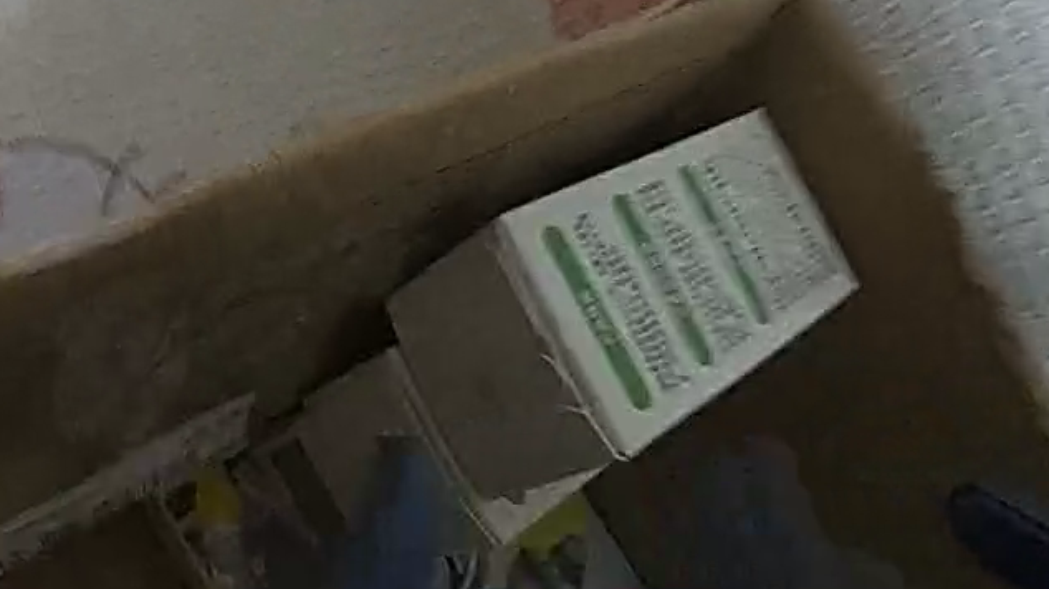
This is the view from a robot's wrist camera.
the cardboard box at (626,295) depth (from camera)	7 in
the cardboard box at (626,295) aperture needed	2 in
